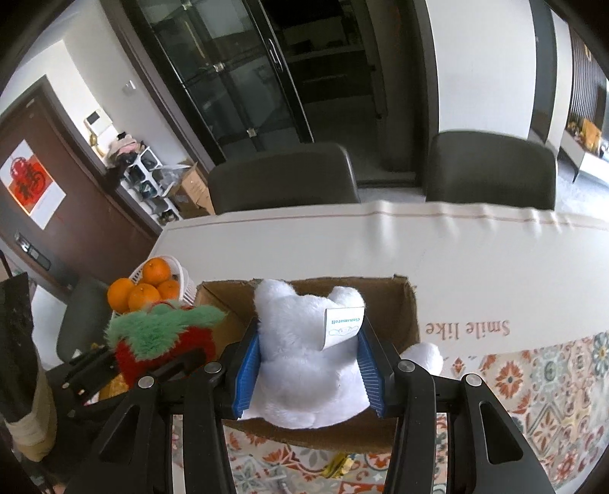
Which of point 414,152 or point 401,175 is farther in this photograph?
point 401,175

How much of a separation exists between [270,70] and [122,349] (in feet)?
4.474

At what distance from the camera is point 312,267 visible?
418 mm

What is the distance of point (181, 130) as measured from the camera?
121.5 cm

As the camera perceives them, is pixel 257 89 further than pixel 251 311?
Yes

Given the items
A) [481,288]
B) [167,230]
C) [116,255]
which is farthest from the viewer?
[116,255]

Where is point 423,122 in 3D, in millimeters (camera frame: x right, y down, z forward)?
(653, -789, 1035)

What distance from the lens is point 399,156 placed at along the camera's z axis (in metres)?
1.411

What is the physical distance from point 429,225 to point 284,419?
1.331 ft

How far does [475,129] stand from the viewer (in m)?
0.856

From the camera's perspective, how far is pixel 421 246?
1.234 ft

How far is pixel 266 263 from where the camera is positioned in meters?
0.453

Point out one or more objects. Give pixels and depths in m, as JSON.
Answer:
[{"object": "strawberry", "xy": [164, 338], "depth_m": 0.112}, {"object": "white plush toy", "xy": [305, 361], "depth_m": 0.094}, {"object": "small white ball", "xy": [423, 355], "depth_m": 0.105}]

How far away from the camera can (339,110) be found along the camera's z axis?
7.794ft

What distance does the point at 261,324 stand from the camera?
104 mm

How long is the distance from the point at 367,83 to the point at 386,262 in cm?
287.6

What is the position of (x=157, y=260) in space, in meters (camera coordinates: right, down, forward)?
(-0.329, -0.003, 0.439)

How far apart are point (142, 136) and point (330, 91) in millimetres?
2252
